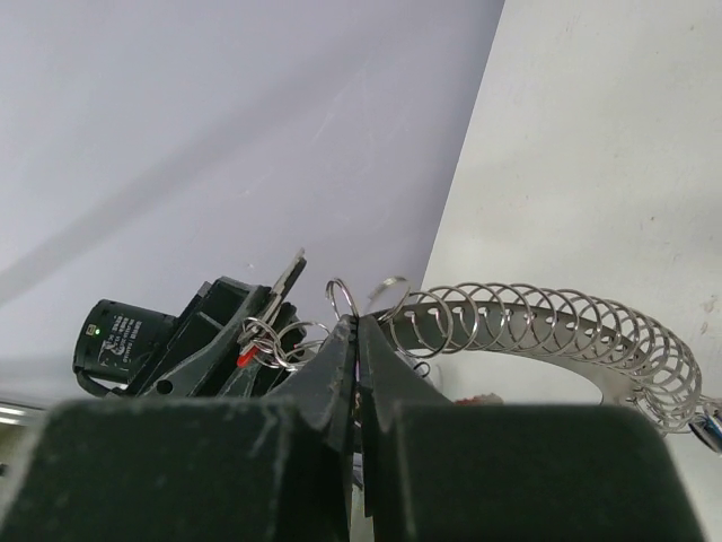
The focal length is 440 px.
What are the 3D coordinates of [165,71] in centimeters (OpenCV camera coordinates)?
(-33.6, -34.4, 73.9)

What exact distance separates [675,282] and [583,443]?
30.9cm

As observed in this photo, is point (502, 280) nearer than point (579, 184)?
No

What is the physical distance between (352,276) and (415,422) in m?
0.805

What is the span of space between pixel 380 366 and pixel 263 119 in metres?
0.760

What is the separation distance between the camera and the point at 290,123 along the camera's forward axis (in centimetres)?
78.2

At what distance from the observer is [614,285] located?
1.090 ft

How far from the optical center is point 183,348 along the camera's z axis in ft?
0.798

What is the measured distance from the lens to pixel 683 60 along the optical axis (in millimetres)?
320

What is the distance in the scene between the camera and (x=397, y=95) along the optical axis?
801mm

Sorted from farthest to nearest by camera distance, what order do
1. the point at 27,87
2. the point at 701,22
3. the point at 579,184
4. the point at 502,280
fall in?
the point at 27,87
the point at 502,280
the point at 579,184
the point at 701,22

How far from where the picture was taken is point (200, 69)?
0.748 metres

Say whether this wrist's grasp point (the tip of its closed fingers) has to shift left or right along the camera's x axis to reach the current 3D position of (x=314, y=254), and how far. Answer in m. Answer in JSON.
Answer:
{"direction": "left", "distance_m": 0.089}

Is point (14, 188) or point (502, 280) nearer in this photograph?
point (502, 280)

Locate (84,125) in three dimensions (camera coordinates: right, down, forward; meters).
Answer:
(-0.471, -0.250, 0.734)

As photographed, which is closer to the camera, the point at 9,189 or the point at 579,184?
the point at 579,184

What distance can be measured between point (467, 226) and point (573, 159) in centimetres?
23.9

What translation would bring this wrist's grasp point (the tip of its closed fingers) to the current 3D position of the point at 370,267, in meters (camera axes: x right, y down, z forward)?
(0.016, -0.031, 0.691)

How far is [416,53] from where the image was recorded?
2.611 feet

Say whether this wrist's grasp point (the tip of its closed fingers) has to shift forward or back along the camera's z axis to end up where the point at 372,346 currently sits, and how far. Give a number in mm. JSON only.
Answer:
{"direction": "back", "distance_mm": 37}

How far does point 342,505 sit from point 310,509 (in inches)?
0.75

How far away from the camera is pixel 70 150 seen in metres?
0.737

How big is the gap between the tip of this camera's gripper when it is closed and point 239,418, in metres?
0.116

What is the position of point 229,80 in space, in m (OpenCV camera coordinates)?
(-0.231, -0.336, 0.758)

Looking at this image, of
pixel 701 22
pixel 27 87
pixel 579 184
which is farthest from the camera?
pixel 27 87

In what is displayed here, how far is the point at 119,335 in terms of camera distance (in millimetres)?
301

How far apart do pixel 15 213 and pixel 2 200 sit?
2.8 cm
